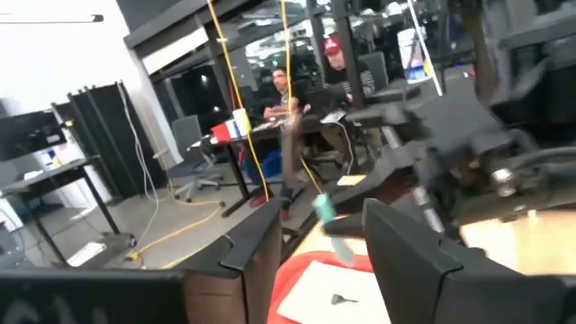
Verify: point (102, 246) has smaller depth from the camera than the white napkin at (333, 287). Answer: nope
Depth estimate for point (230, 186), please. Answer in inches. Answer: The depth is 150.0 in.
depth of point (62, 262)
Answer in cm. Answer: Maybe 266.8 cm.
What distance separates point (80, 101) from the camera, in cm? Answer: The depth is 408.0 cm.
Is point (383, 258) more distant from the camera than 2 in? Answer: yep
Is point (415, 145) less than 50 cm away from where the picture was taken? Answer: yep
